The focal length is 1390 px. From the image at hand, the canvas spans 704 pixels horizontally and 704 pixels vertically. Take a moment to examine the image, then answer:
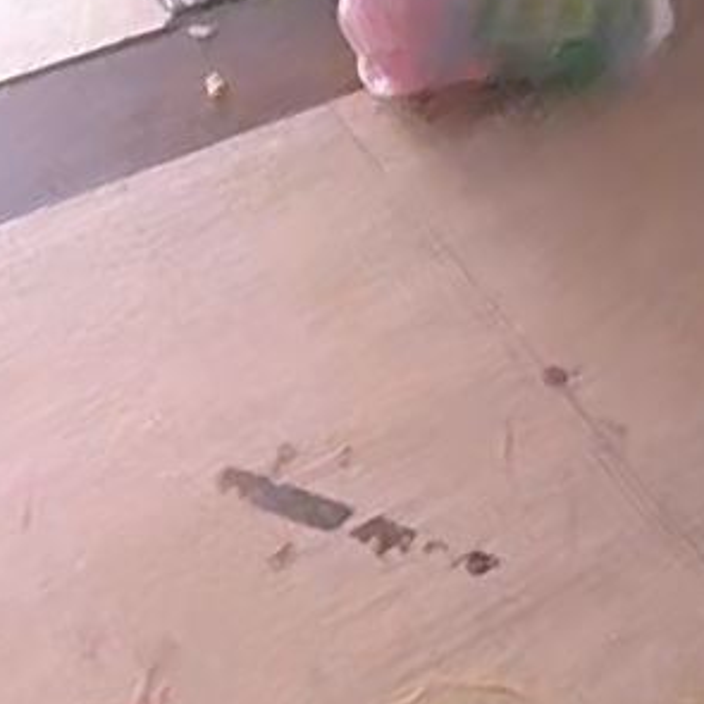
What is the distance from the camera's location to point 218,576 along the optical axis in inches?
43.30

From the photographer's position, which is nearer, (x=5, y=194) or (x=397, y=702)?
(x=397, y=702)

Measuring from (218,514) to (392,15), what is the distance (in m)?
0.53

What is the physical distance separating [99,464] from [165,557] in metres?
0.10

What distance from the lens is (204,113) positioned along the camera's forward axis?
1455 millimetres

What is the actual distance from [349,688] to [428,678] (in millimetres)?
57

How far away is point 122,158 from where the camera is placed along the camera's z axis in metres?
1.44

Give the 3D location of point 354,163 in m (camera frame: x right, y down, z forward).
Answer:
(0.002, -0.187, 1.378)

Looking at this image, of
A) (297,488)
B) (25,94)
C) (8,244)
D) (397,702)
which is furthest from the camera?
(25,94)

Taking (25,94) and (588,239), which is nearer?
(588,239)

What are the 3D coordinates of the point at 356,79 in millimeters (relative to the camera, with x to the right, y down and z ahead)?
(5, -283, 1434)

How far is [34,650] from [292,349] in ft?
1.09

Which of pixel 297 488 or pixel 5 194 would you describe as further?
pixel 5 194

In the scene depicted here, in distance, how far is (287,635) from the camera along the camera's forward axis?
1070 mm

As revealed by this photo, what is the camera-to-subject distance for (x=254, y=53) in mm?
1489

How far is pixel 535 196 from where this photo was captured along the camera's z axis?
4.438ft

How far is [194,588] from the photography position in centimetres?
109.2

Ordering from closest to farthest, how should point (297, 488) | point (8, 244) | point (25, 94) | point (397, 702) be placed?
point (397, 702) → point (297, 488) → point (8, 244) → point (25, 94)

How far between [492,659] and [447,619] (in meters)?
0.05

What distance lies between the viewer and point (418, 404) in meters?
1.20

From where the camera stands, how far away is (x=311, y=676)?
1.05 meters

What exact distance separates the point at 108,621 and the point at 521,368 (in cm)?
40.0

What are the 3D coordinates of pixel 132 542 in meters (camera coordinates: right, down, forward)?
(-0.169, 0.146, 1.117)
